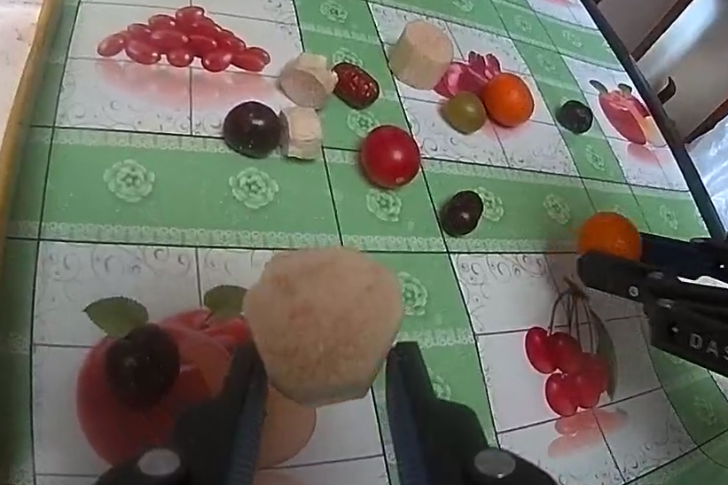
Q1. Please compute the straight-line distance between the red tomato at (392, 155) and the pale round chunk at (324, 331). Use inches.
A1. 6.5 inches

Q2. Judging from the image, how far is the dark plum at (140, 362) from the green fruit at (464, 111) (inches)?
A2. 9.0 inches

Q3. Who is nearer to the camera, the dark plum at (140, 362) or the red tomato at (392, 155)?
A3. the dark plum

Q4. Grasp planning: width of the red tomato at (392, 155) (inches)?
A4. 1.2 inches

